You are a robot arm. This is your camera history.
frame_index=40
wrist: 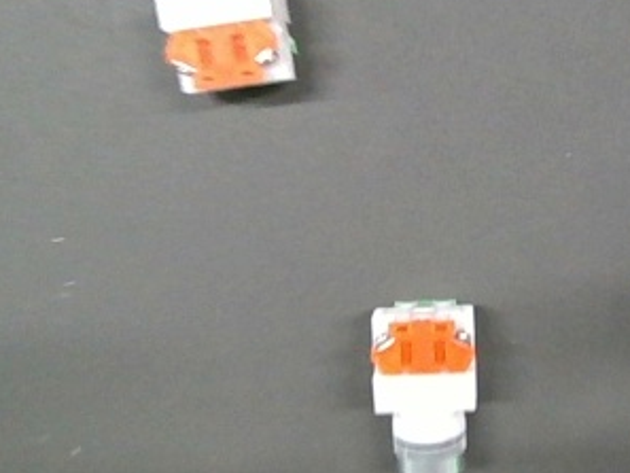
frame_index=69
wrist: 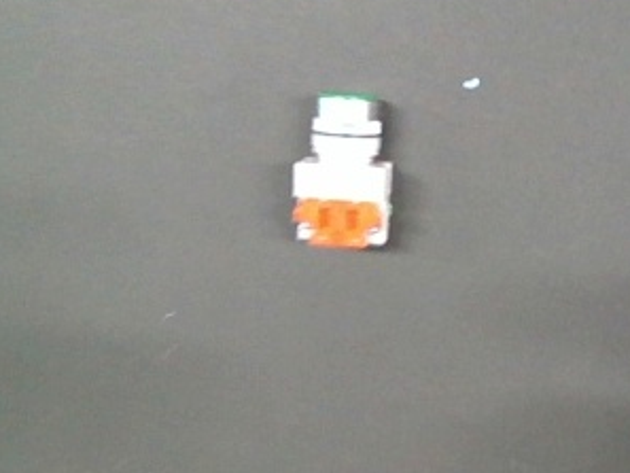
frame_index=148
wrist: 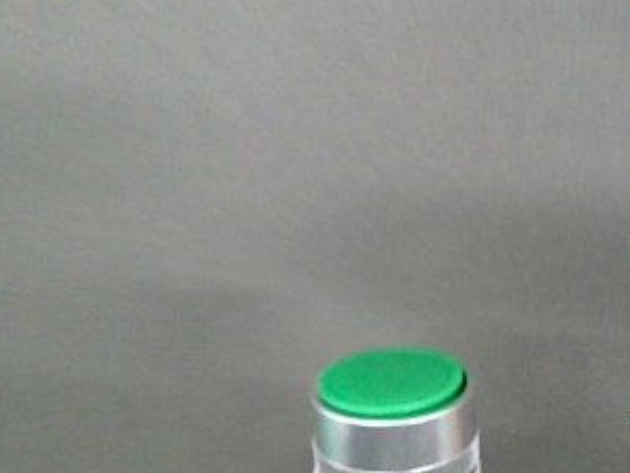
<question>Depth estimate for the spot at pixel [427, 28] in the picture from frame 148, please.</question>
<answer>around 19.5 centimeters</answer>
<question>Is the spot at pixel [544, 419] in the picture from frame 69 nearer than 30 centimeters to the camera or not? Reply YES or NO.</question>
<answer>NO</answer>
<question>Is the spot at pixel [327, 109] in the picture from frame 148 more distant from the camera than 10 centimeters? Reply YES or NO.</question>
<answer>YES</answer>
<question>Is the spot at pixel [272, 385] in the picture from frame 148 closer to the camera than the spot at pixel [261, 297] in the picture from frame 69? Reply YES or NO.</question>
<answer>YES</answer>
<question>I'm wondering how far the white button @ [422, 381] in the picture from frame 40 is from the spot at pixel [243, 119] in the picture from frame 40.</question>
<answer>around 11.5 centimeters</answer>
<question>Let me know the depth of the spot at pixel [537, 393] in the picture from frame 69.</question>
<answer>around 37.1 centimeters</answer>
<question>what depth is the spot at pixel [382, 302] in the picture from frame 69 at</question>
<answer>around 37.8 centimeters</answer>
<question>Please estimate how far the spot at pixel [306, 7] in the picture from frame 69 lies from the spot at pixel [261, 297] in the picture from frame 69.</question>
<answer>around 13.1 centimeters</answer>
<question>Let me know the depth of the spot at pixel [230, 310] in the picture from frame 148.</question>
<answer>around 22.0 centimeters</answer>
